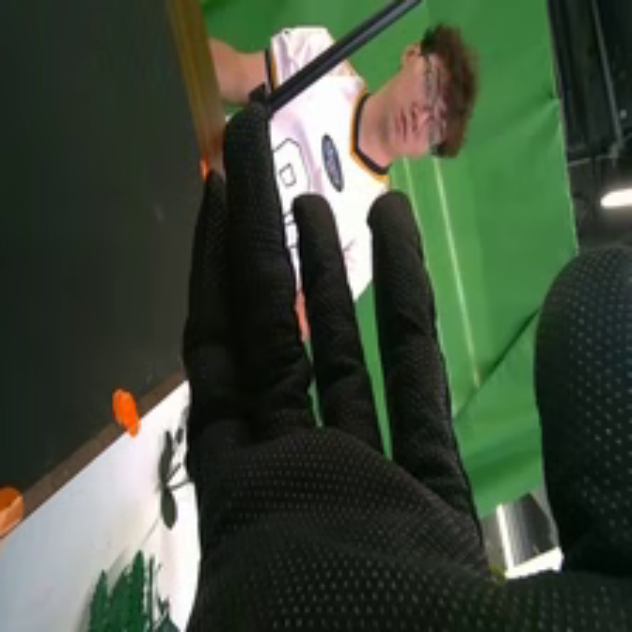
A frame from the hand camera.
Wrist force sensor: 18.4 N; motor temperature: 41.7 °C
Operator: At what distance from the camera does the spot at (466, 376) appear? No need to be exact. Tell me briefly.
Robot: That's 5 ft.
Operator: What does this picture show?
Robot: A black robotic or gloved hand reaches out in the foreground, with a person in a white jersey and glasses standing in front of a green backdrop, and the view is turned sideways.
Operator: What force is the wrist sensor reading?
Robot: 18.4 N
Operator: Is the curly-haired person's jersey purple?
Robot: No, it's white.
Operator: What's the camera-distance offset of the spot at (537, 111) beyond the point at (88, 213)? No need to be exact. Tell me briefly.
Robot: Close to 3 ft.
